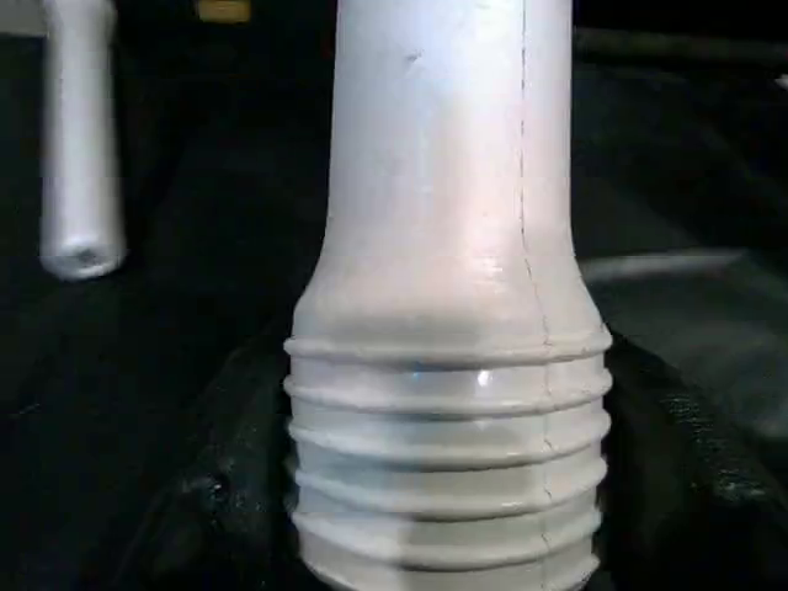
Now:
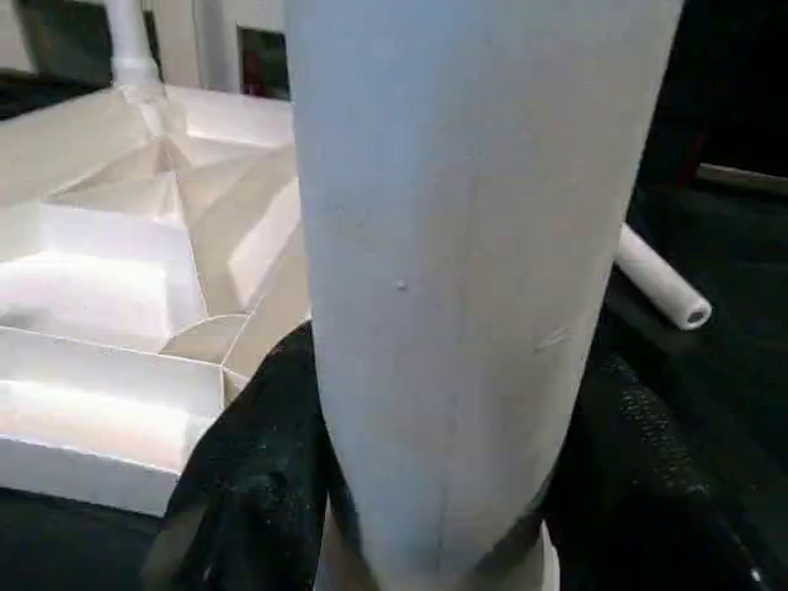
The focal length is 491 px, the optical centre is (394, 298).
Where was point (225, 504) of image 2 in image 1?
on the gripper
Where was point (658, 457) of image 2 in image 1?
on the gripper
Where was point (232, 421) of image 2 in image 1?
on the gripper
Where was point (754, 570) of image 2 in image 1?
on the gripper
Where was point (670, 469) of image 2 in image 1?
on the gripper
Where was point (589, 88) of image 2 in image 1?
out of view
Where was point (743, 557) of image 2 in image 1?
on the gripper
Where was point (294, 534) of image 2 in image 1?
on the gripper
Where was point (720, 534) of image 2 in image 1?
on the gripper
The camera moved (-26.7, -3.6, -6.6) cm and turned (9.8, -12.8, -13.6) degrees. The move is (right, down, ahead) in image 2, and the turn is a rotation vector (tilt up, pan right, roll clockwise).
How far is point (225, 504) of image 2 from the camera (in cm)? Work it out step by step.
Same point in image 1: it moves with the camera, so can't triangulate
Depth: about 5.7 cm
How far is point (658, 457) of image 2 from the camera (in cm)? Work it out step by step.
Same point in image 1: it moves with the camera, so can't triangulate
Depth: about 6.3 cm
